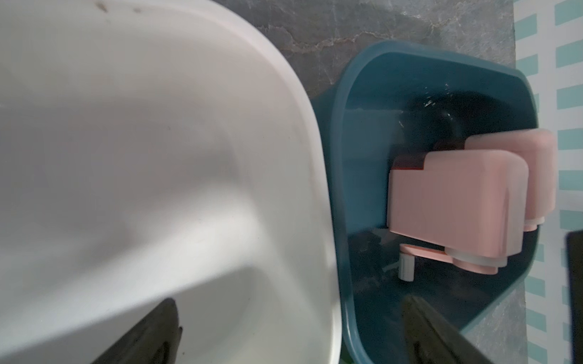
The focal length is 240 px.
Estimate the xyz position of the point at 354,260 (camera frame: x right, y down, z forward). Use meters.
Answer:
(0.050, 0.059, 0.193)

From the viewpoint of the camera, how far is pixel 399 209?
0.20 meters

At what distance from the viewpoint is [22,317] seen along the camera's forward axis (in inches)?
3.86

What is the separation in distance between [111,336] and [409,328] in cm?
13.4

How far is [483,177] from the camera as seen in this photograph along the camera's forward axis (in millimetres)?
165

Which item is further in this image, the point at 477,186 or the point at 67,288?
the point at 477,186

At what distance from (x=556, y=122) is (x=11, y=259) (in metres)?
0.63

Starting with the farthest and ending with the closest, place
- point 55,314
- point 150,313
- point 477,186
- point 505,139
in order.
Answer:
point 505,139, point 477,186, point 55,314, point 150,313

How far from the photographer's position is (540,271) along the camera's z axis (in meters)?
0.44

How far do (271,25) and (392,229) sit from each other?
175 millimetres

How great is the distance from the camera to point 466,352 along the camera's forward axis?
65 mm

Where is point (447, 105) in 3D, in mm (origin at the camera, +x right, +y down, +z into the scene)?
(156, -72, 242)

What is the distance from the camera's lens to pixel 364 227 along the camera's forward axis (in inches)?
7.81

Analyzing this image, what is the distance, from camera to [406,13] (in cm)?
22.5

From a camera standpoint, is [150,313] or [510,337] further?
[510,337]

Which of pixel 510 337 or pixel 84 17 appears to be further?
pixel 510 337

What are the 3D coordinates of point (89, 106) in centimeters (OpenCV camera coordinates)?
(-9.3, -3.2, 10.7)

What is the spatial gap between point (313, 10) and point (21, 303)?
22.1 centimetres

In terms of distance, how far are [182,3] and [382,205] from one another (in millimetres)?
191

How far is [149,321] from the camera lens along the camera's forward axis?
8.0 centimetres

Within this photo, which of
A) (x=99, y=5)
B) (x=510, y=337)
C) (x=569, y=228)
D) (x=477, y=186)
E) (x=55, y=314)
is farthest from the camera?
(x=569, y=228)

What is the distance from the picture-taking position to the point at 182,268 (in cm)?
12.9

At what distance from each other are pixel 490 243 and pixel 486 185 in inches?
1.44
